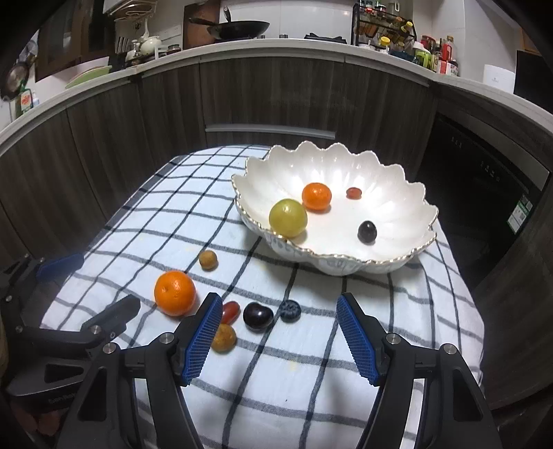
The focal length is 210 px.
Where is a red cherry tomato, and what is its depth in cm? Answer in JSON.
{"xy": [230, 311], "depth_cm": 19.5}
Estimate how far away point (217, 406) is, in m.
0.14
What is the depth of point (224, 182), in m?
0.38
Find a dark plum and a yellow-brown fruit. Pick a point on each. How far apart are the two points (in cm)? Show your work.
Dark plum: pixel (257, 315), depth ≈ 18.5 cm
Yellow-brown fruit: pixel (225, 338), depth ≈ 16.8 cm
Offset in the image plane ≈ 3.3 cm
Depth offset = 18.5 - 16.8 = 1.7 cm
Total distance = √(offset in the image plane² + depth offset²) = √(3.3² + 1.7²) = 3.7 cm
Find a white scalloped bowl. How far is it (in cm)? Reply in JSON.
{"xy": [397, 193], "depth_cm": 30.8}
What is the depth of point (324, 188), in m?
0.30
